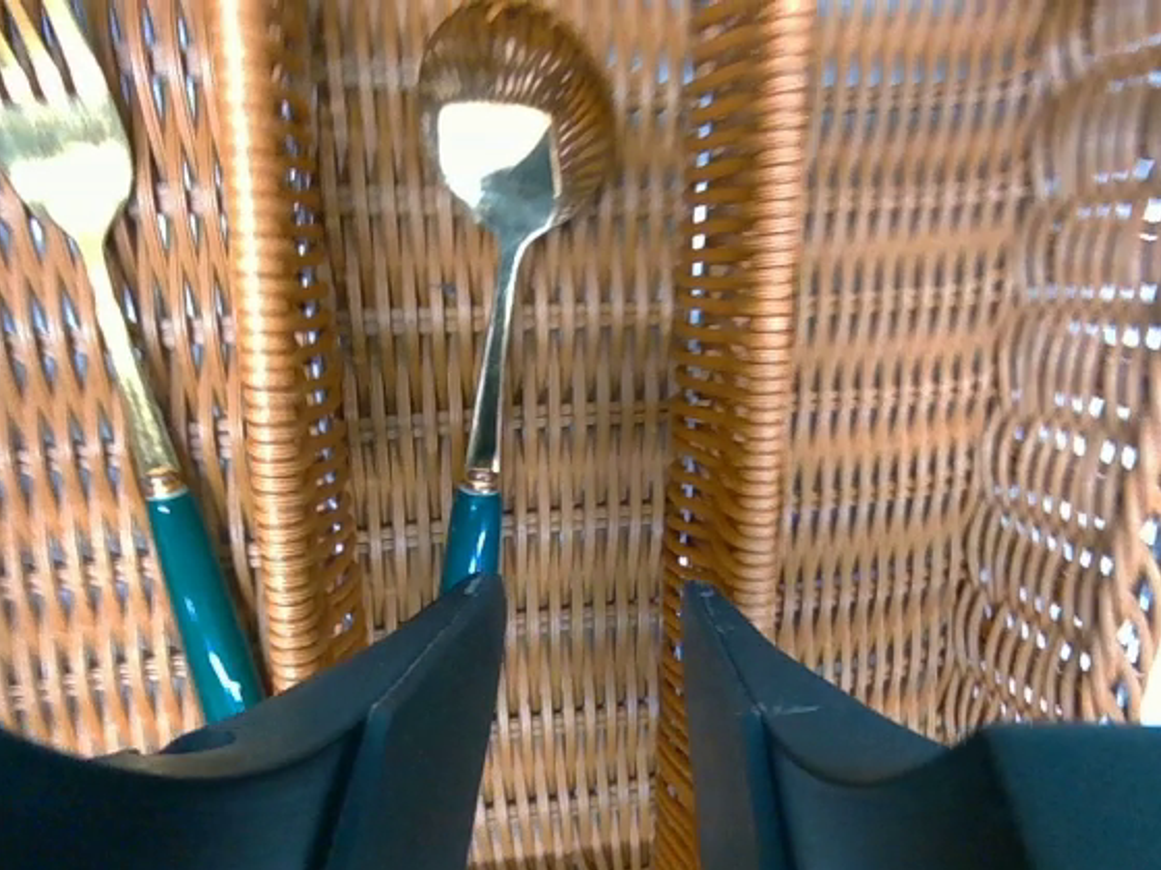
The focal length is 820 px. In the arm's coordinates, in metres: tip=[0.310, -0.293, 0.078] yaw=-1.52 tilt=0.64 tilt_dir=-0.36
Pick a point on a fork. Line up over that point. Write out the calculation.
Fork: pixel (59, 143)
Spot straight below the gripper: (531, 509)
Error right in the picture ≈ -0.087 m
Error up in the picture ≈ 0.080 m
Picture right, in the arm's axes = (cos(yaw), sin(yaw)) = (cos(-1.52), sin(-1.52)) = (0.051, -0.999)
Picture up, in the arm's axes = (-sin(yaw), cos(yaw)) = (0.999, 0.051)
Move = error right × picture right + error up × picture up = -0.087 × (0.051, -0.999) + 0.080 × (0.999, 0.051) = (0.075, 0.091) m
Target = tip + move = (0.310, -0.293) + (0.075, 0.091) = (0.385, -0.202) m
Distance to move = √(0.075² + 0.091²) = 0.118 m
Lined up before moving (within 0.02 m)? 0.118 ≥ 0.02, so no
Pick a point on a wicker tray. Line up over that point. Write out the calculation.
Wicker tray: pixel (873, 351)
Spot straight below the gripper: (531, 509)
Error right in the picture ≈ 0.089 m
Error up in the picture ≈ 0.037 m
Picture right, in the arm's axes = (cos(yaw), sin(yaw)) = (cos(-1.52), sin(-1.52)) = (0.051, -0.999)
Picture up, in the arm's axes = (-sin(yaw), cos(yaw)) = (0.999, 0.051)
Move = error right × picture right + error up × picture up = 0.089 × (0.051, -0.999) + 0.037 × (0.999, 0.051) = (0.042, -0.087) m
Target = tip + move = (0.310, -0.293) + (0.042, -0.087) = (0.352, -0.380) m
Distance to move = √(0.042² + (-0.087)²) = 0.097 m
Lined up before moving (within 0.02 m)? 0.097 ≥ 0.02, so no
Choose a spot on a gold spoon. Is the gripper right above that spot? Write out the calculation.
Gold spoon: pixel (515, 92)
Spot straight below the gripper: (531, 509)
Error right in the picture ≈ -0.002 m
Error up in the picture ≈ 0.091 m
Picture right, in the arm's axes = (cos(yaw), sin(yaw)) = (cos(-1.52), sin(-1.52)) = (0.051, -0.999)
Picture up, in the arm's axes = (-sin(yaw), cos(yaw)) = (0.999, 0.051)
Move = error right × picture right + error up × picture up = -0.002 × (0.051, -0.999) + 0.091 × (0.999, 0.051) = (0.091, 0.007) m
Target = tip + move = (0.310, -0.293) + (0.091, 0.007) = (0.401, -0.286) m
Distance to move = √(0.091² + 0.007²) = 0.091 m
Lined up (within 0.02 m)? 0.091 ≥ 0.02, so no
